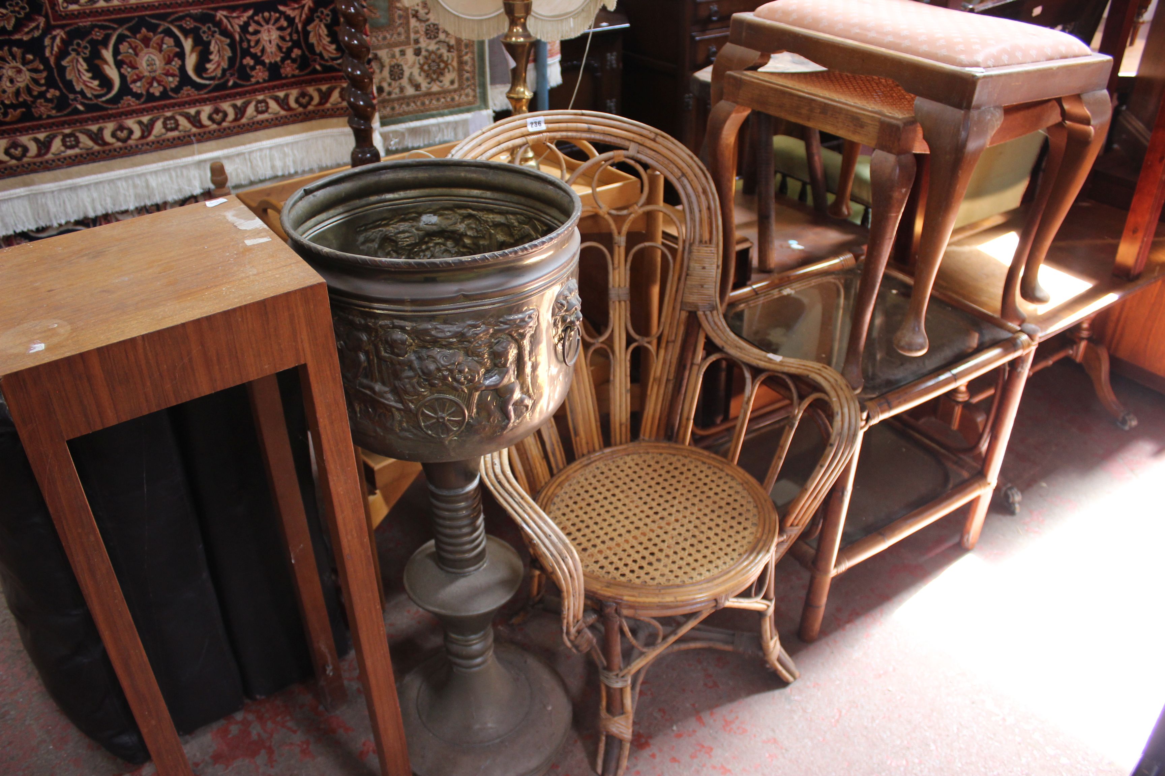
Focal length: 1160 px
quick q: the stool cabriole leg near x=943, y=199 farther from cam than the spot at pixel x=9, y=341? Yes or no?
yes
Along the viewing direction, how far away is the wooden table leg near x=296, y=538 (m)? Answer in a sentence.
The wooden table leg near x=296, y=538 sits 1.89 m from the camera.
I'd like to know the distance between the round caned seat near x=662, y=524 and the spot at pixel x=148, y=22. Use m. Answer in a sentence.
The straight-line distance between the round caned seat near x=662, y=524 and the spot at pixel x=148, y=22 is 1.32 m.
please estimate depth for the round caned seat near x=662, y=524
Use m. Answer in a sentence.
The depth of the round caned seat near x=662, y=524 is 1.93 m.
How much distance separates the camera from the spot at pixel x=857, y=641 (m)? Answer in a sentence.
From the lens, the spot at pixel x=857, y=641 is about 2.20 m away.
